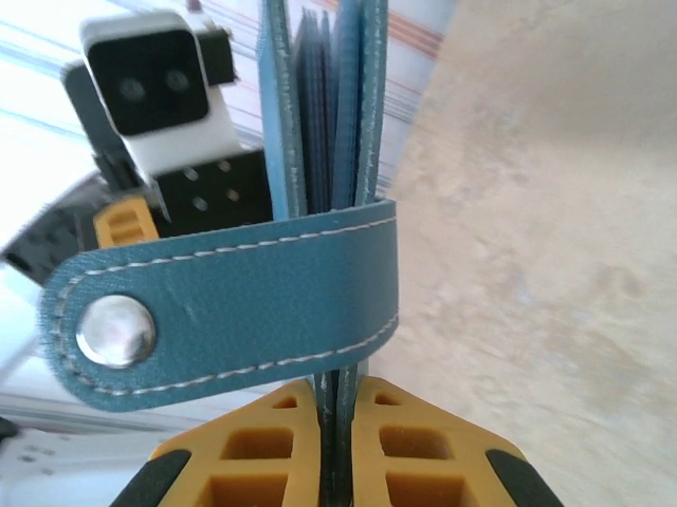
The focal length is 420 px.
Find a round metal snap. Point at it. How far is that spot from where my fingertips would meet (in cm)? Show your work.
Where the fingertips would meet: pixel (339, 401), depth ~ 9.4 cm
Round metal snap: pixel (116, 332), depth ~ 6.0 cm
Forward = object depth - fingertip depth = 6.0 - 9.4 = -3.4 cm
Right of the fingertips ~ -3.2 cm
Down from the fingertips ~ -2.2 cm
Straight-line distance = sqrt(forward**2 + right**2 + down**2) = sqrt((-3.4)**2 + (-3.2)**2 + (-2.2)**2) = 5.2 cm
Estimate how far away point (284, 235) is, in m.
0.064
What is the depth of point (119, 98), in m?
0.165
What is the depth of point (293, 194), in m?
0.072
